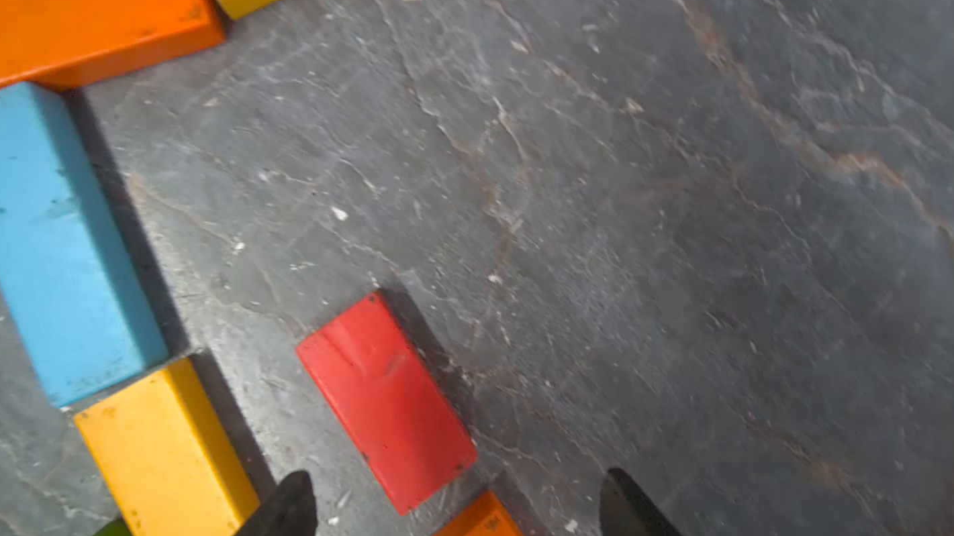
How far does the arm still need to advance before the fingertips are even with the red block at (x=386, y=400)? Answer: I'd say 1.8 in.
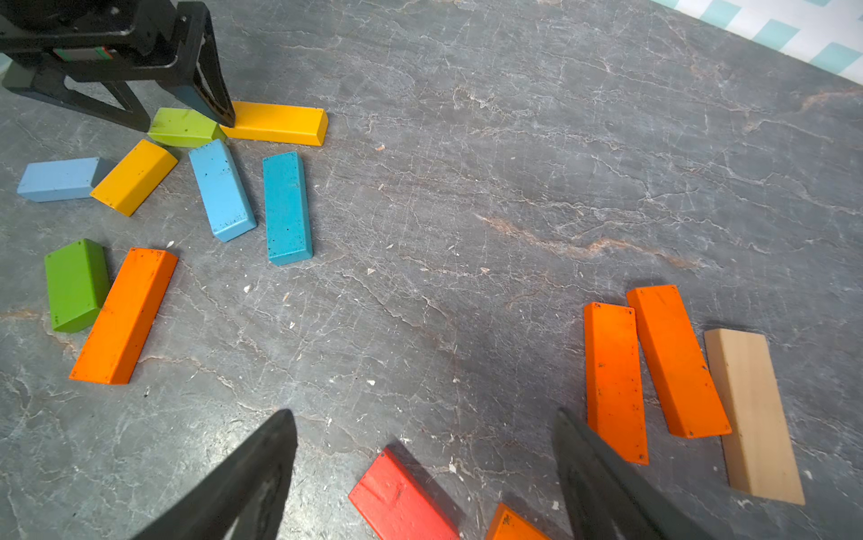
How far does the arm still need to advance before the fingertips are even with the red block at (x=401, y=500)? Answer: I'd say 1.4 in.
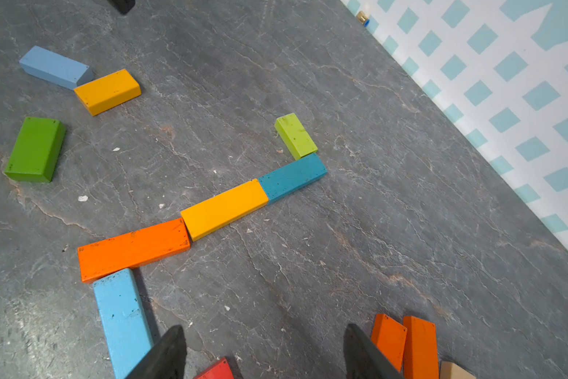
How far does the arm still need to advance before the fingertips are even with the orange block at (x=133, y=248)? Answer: I'd say 4.7 in.
